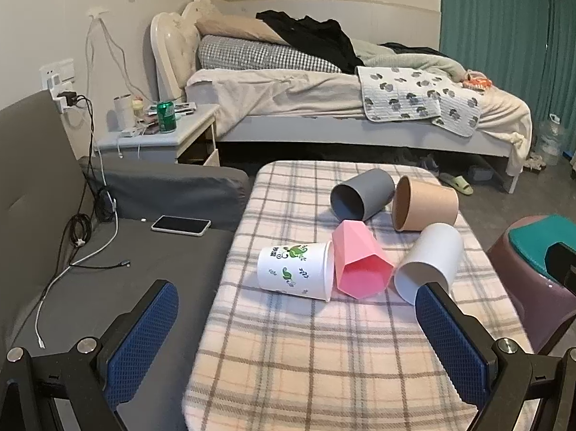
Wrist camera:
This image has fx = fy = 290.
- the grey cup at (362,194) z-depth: 433 millimetres
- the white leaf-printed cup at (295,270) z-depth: 314 millimetres
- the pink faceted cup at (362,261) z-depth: 320 millimetres
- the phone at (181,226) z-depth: 768 millimetres
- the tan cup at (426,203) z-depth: 407 millimetres
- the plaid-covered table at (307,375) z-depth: 255 millimetres
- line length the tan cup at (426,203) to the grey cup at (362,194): 100 millimetres
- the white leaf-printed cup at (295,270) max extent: 86 millimetres
